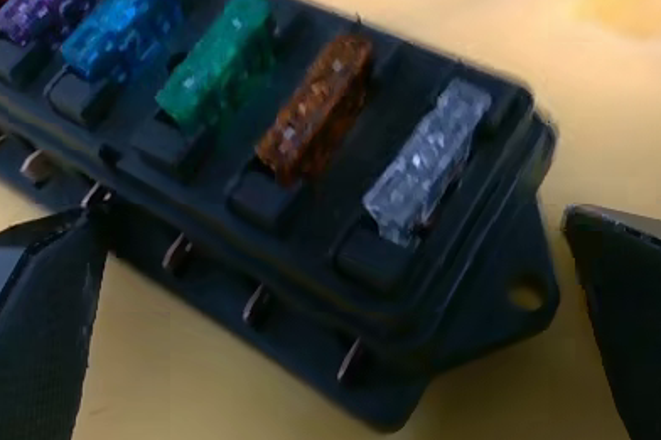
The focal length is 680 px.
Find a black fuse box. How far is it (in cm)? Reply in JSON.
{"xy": [287, 265], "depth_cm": 8.6}
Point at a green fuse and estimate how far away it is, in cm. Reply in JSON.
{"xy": [208, 83], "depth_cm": 9.7}
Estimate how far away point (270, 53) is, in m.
0.100
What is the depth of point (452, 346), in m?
0.093
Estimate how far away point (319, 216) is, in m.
0.088
